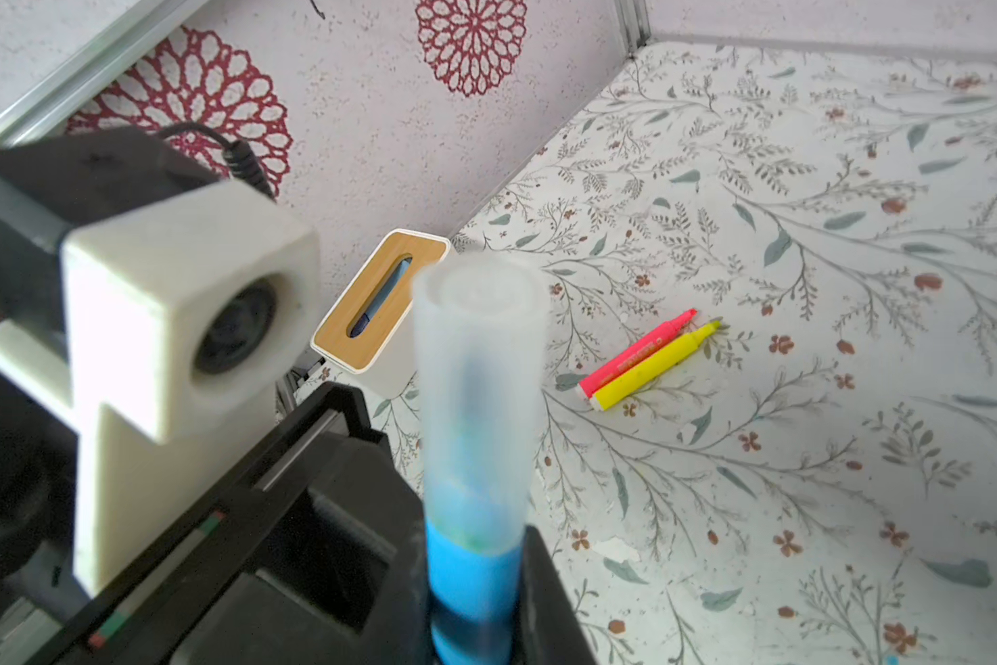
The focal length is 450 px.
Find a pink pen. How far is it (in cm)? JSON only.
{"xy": [638, 355], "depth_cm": 38.8}
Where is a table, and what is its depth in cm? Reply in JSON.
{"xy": [883, 531], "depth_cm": 26.7}
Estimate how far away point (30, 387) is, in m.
0.080
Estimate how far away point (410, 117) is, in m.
0.609
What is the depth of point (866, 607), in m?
0.253
